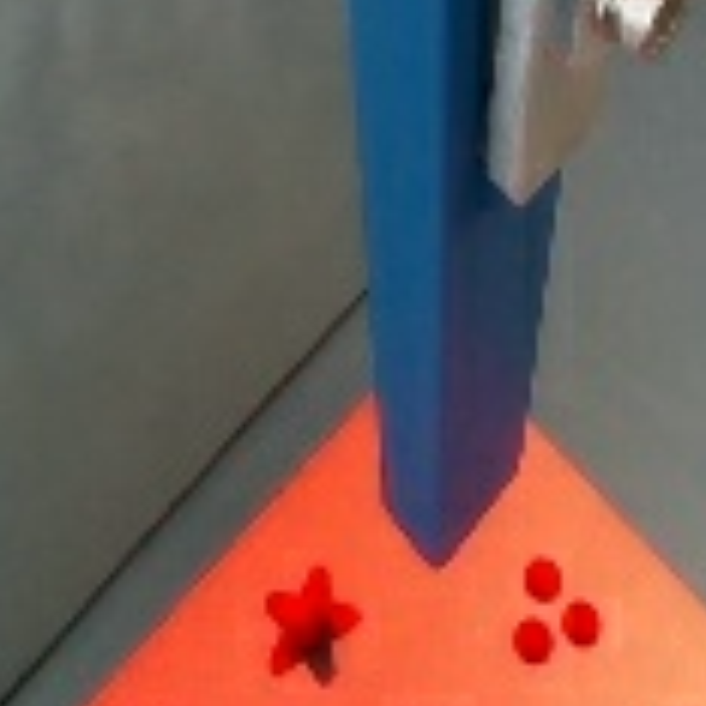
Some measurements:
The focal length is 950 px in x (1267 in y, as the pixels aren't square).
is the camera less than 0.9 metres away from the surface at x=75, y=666 Yes.
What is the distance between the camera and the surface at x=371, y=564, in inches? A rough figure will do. Somewhere near 15 inches.
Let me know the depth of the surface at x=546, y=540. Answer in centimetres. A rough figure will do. I'd estimate 39 centimetres.
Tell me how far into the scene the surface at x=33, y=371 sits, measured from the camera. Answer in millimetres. I'd estimate 425 millimetres.
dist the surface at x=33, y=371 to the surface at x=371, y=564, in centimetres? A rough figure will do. Straight line: 16 centimetres.
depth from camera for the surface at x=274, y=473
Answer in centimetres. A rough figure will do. Around 47 centimetres.
